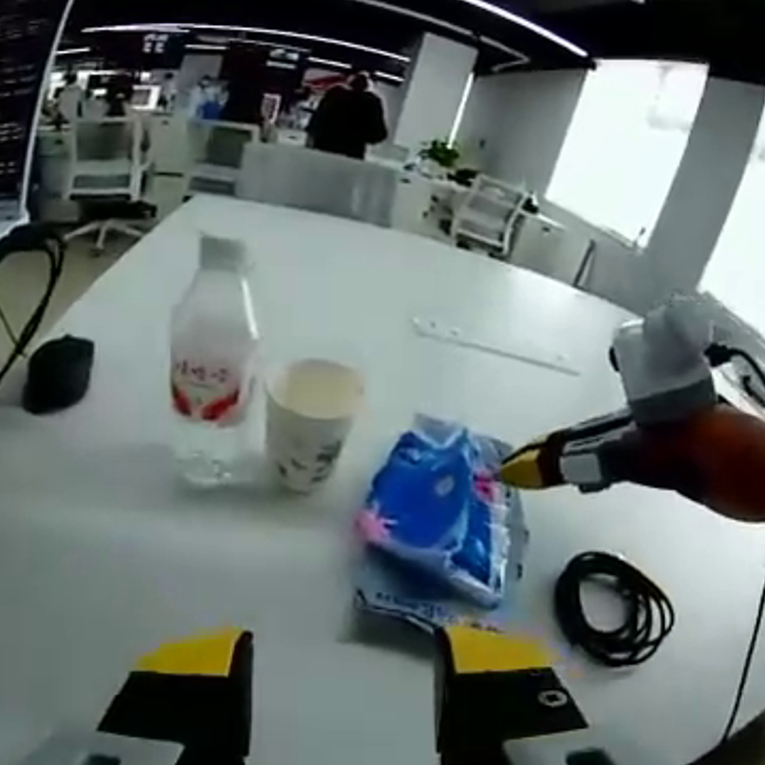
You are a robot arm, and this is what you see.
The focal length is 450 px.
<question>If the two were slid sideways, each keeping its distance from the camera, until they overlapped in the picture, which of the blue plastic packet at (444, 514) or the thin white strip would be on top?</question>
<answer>The blue plastic packet.</answer>
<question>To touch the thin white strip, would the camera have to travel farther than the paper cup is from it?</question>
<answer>Yes.</answer>
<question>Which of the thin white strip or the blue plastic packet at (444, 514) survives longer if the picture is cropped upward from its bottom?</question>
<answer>The thin white strip.</answer>
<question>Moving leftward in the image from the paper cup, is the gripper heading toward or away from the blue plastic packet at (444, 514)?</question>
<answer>Away from.</answer>
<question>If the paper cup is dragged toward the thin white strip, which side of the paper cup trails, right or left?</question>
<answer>Left.</answer>
